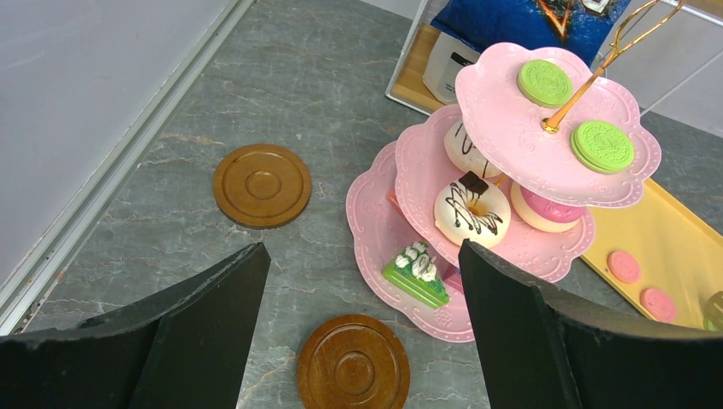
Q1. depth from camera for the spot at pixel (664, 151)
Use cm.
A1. 63.7 cm

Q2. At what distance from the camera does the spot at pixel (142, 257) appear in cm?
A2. 36.5 cm

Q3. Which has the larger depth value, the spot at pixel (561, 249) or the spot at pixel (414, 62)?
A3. the spot at pixel (414, 62)

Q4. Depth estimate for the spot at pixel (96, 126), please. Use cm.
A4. 42.1 cm

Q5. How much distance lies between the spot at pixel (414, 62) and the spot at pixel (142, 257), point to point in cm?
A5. 45.8 cm

